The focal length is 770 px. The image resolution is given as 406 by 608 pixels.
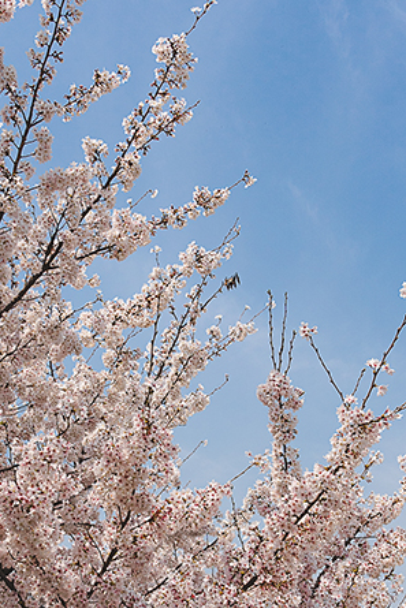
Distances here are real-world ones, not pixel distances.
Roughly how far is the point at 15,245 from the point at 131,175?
1.05 metres

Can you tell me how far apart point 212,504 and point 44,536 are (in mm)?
981

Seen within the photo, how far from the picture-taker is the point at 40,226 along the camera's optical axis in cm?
615

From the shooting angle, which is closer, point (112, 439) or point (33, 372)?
point (112, 439)

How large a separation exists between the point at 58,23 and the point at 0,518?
12.3 ft

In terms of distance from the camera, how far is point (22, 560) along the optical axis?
4149 millimetres

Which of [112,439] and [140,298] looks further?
[140,298]

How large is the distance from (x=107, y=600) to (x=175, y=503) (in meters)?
0.67

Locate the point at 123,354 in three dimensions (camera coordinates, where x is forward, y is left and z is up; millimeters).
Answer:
(7272, 737, -490)

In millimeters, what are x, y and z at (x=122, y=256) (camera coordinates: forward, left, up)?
(6514, 653, 360)

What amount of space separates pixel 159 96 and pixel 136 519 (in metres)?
3.42

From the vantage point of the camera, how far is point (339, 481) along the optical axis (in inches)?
174

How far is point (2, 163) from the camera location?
631 cm

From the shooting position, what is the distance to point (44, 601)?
424cm

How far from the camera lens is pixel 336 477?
174 inches

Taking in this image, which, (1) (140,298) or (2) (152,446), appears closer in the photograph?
(2) (152,446)

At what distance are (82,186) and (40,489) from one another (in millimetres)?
2881

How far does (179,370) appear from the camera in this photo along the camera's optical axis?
7.09m

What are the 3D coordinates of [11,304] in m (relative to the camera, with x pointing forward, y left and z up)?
(6.09, 1.47, -0.02)

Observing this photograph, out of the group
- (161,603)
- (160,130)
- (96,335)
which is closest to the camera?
(161,603)

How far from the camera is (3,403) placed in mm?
6538

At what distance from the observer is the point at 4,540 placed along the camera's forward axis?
4.17 m

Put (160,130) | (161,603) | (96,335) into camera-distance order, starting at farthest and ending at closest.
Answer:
(96,335), (160,130), (161,603)
